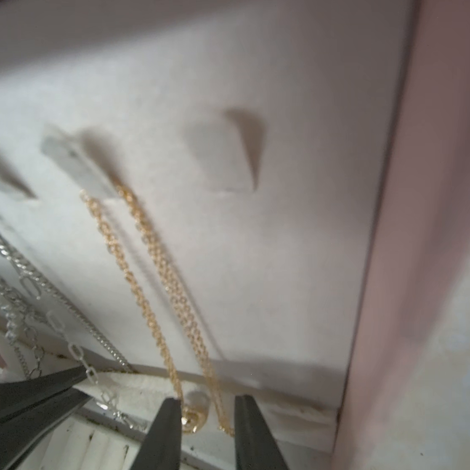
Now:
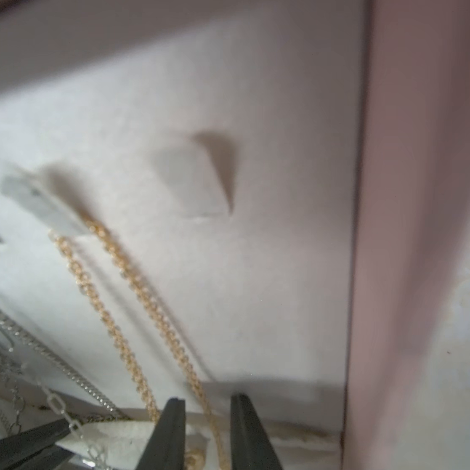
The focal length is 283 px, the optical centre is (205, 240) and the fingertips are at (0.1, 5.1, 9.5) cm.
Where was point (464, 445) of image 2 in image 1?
[440, 402]
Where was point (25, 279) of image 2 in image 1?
[54, 235]
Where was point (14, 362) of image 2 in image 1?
[39, 311]
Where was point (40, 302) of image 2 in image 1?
[66, 257]
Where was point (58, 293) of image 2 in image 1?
[83, 251]
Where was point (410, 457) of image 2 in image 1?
[396, 424]
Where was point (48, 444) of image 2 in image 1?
[67, 387]
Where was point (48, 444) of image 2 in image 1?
[66, 387]
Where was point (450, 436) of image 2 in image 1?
[428, 395]
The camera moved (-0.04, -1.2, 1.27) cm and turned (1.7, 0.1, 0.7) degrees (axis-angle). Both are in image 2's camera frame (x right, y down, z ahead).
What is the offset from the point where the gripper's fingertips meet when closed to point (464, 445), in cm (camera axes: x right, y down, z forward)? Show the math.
In image 1: (440, 402)
Lens distortion: small
Corrected for the turn = (440, 402) rotated by (-1.7, -0.1, -0.7) degrees = (445, 410)
Disparity in y = 410 - 445 = -35 px
Pixels from centre = 410 - 240 = 170 px
Depth = (focal length × move down - pixels from centre × move ahead) / disparity = (283 × (-1.2) - 170 × 1.27) / (-35) = (-339.6 - 215.9) / (-35) = -555.5 / (-35) = 15.9 cm
Right of the camera ≈ 14.7 cm
Down from the camera ≈ 10.8 cm
From the fingertips = (right, down, depth) - fingertips = (14.7, 10.8, 15.9) - (0.1, 5.1, 9.5) = (14.6, 5.7, 6.4) cm
Would closing now pinch that exact spot? no
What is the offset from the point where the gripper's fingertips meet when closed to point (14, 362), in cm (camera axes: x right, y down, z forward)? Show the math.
In image 1: (39, 311)
Lens distortion: small
Corrected for the turn = (39, 311) rotated by (-1.7, -0.1, -0.7) degrees = (38, 322)
Disparity in y = 322 - 362 = -40 px
Pixels from centre = 322 - 240 = 82 px
Depth = (focal length × move down - pixels from centre × move ahead) / disparity = (283 × (-1.2) - 82 × 1.27) / (-40) = (-339.6 - 104.14) / (-40) = -443.74 / (-40) = 11.1 cm
Right of the camera ≈ -7.5 cm
Down from the camera ≈ 4.5 cm
From the fingertips = (right, down, depth) - fingertips = (-7.5, 4.5, 11.1) - (0.1, 5.1, 9.5) = (-7.6, -0.6, 1.6) cm
Would closing now pinch that exact spot? no
